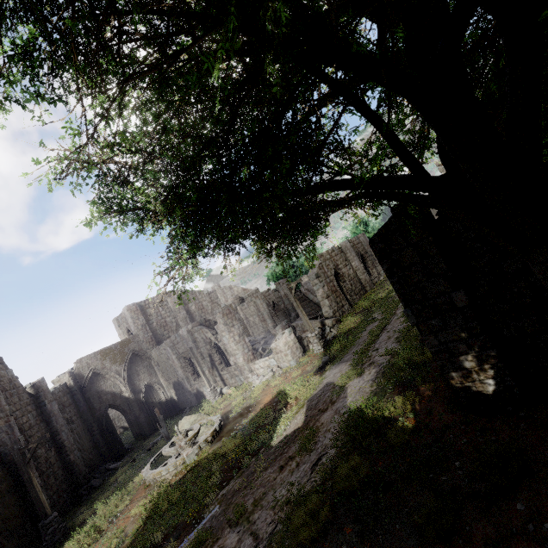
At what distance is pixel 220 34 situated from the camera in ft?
8.00

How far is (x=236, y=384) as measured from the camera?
22780 millimetres

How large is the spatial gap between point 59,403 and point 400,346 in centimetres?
2610

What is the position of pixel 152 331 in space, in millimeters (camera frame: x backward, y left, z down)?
(-32710, 14422, 6856)

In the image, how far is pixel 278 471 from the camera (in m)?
8.17

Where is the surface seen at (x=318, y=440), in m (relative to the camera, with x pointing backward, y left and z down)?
(-8.54, -1.38, 5.18)

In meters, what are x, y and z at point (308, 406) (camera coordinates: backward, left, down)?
(-10.94, -1.36, 5.27)

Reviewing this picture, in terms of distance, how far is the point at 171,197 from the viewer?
432 centimetres

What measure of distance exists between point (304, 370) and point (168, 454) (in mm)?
7899

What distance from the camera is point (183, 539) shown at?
7621 millimetres

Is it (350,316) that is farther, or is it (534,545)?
(350,316)

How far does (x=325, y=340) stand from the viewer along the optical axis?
1942 cm

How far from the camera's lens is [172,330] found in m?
34.3

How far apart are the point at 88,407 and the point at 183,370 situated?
872cm

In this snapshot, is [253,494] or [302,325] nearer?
[253,494]

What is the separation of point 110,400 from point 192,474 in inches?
815

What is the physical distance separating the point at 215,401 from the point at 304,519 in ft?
49.7

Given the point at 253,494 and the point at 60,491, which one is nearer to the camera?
the point at 253,494

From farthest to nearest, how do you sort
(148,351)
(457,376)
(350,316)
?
(148,351) → (350,316) → (457,376)

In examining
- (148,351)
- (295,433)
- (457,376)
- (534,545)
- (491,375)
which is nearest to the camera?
(534,545)

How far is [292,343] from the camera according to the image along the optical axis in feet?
59.9

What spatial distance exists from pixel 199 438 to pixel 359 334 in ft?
33.7

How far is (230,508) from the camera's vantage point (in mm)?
7755
